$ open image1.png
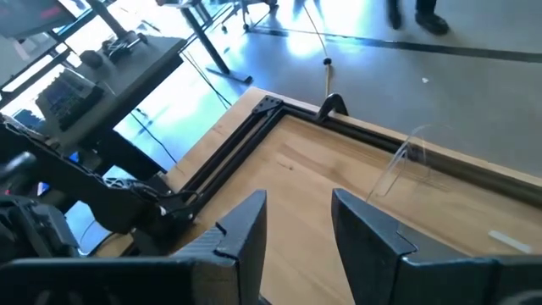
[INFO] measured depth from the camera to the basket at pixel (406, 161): 45.8 cm
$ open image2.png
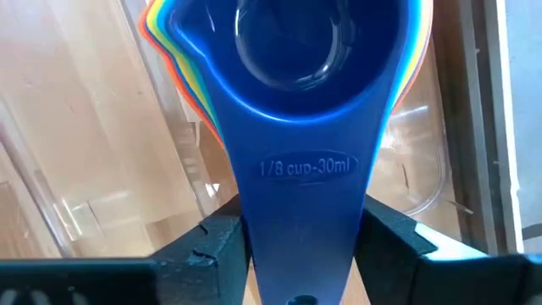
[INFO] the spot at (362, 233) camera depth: 8.7 cm
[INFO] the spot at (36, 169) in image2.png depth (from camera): 13.9 cm
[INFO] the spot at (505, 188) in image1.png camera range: 36.5 cm
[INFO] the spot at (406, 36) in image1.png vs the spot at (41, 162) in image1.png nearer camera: The spot at (41, 162) in image1.png
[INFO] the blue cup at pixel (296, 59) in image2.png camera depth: 7.6 cm
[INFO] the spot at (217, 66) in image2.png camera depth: 6.9 cm
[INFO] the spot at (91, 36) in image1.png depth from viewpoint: 253.8 cm
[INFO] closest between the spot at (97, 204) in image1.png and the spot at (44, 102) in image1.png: The spot at (97, 204) in image1.png
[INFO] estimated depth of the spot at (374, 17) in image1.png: 233.9 cm
